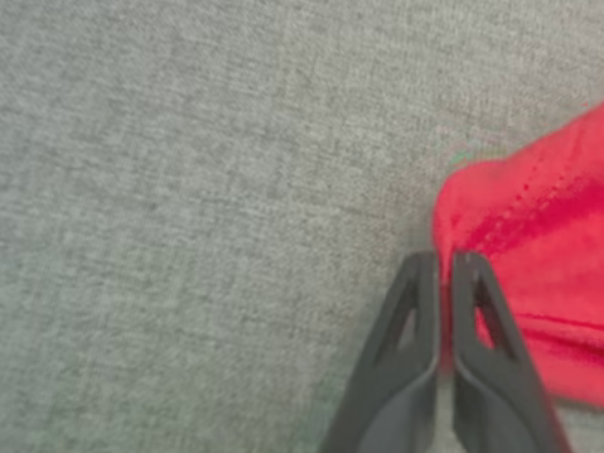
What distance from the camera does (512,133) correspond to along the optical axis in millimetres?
128

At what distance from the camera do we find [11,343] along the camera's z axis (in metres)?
0.103

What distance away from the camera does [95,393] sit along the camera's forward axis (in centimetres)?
10.2

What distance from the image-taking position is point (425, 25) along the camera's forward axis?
134 mm

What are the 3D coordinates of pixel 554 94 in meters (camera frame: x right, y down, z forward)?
(0.056, -0.030, 0.133)

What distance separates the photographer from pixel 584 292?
4.59 inches

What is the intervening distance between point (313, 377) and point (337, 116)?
0.050m

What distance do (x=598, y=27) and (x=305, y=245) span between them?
0.093 metres

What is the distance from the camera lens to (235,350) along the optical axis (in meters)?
0.106

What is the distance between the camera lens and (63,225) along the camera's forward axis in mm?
110

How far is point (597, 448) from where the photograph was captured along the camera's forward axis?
10.8cm

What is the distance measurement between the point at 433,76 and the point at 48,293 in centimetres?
8.3

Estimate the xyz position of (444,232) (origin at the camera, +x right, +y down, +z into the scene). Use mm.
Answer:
(26, 1, 112)

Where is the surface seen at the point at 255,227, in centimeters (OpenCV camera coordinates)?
(-0.8, 0.0, 11.3)

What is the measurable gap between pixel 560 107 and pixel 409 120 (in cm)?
3.7

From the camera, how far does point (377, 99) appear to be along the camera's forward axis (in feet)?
0.412

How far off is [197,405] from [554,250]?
0.236ft

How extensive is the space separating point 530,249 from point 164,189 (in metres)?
0.069
